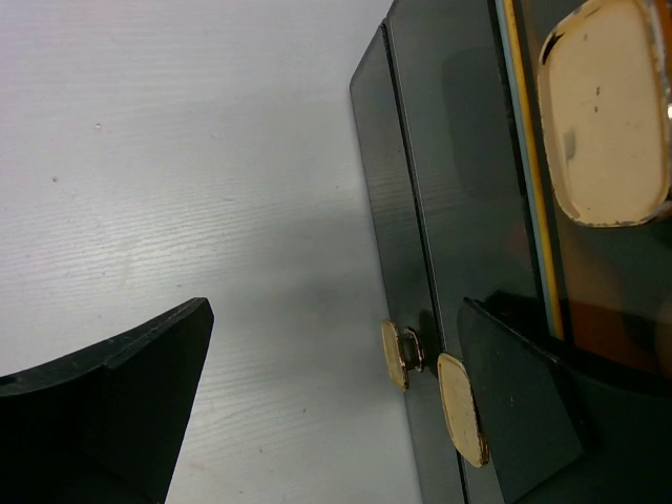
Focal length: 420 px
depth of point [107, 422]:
83 mm
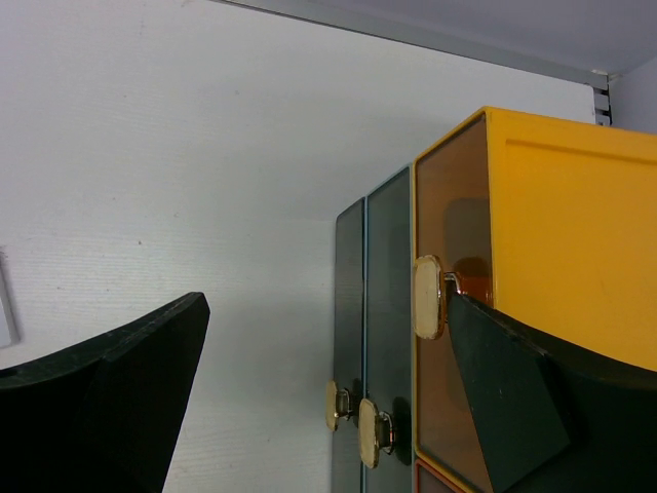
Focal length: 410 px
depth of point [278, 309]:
365 mm
